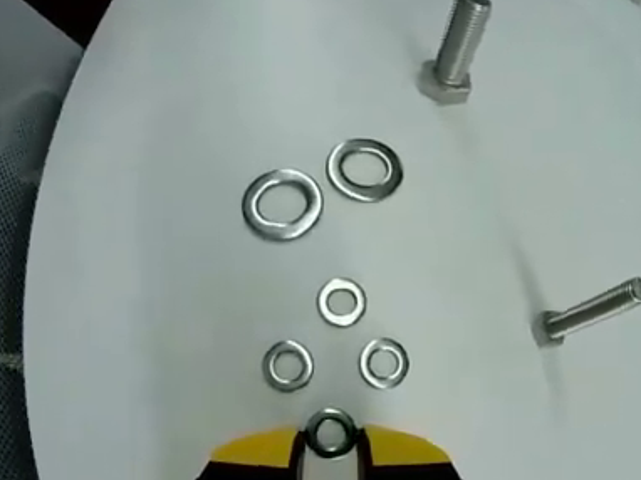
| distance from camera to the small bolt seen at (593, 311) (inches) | 4 |
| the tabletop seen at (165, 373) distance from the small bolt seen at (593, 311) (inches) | 7 |
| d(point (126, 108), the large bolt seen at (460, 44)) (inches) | 8 |
